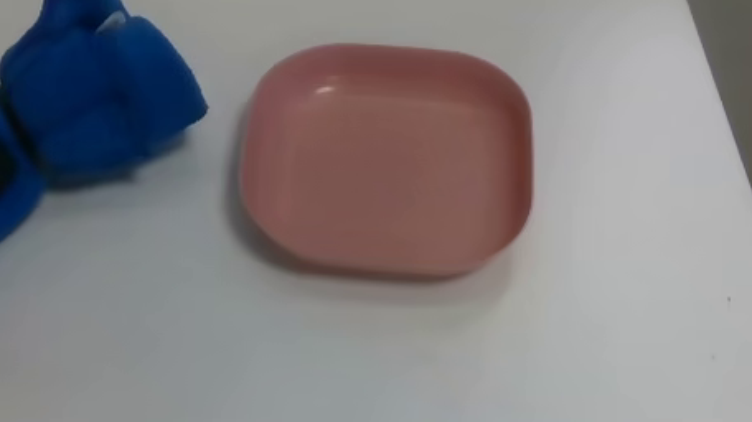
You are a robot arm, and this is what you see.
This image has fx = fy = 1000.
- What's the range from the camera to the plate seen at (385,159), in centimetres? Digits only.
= 51.7
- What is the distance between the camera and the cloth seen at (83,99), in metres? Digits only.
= 0.450
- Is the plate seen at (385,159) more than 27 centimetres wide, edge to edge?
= no
